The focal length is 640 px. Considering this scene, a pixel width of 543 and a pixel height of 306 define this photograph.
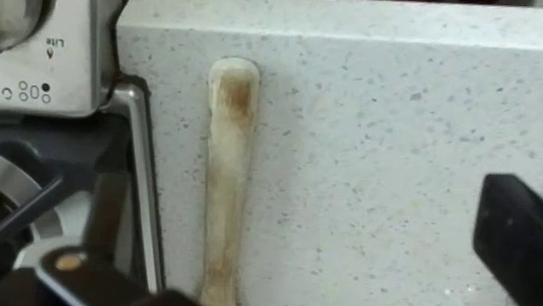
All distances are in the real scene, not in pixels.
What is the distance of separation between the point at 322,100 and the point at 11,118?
0.506ft

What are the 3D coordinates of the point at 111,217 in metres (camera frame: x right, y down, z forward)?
(-0.033, 0.013, 0.130)

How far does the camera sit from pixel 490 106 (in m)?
0.316

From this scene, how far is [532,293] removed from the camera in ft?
0.477

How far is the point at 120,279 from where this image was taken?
0.350 ft

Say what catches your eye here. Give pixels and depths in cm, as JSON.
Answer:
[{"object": "wooden spatula", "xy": [230, 159], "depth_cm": 33.5}]

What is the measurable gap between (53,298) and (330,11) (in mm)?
227

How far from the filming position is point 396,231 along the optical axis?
0.376 meters

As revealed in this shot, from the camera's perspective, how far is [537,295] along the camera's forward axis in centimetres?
14.3

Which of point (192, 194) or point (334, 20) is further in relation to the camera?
point (192, 194)

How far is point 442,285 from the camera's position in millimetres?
403

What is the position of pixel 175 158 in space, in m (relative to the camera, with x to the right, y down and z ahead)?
(-0.053, 0.003, 0.352)

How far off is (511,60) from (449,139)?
5.1cm

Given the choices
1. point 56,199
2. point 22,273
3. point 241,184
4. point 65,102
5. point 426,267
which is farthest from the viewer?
point 426,267

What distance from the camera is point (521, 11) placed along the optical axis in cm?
30.6

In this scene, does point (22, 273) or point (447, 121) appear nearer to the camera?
point (22, 273)

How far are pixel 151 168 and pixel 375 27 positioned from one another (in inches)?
5.64

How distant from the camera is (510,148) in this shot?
13.01 inches
